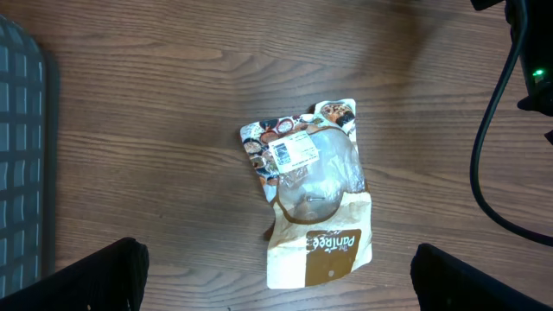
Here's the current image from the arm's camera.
Operator: Edge to edge, how wide is the white label at (295, 151)?
a: 5 centimetres
b: 3 centimetres
Robot: a: 5 centimetres
Operator: So how far away from us is the white label at (295, 151) in this picture?
a: 32 centimetres
b: 16 centimetres
Robot: a: 32 centimetres
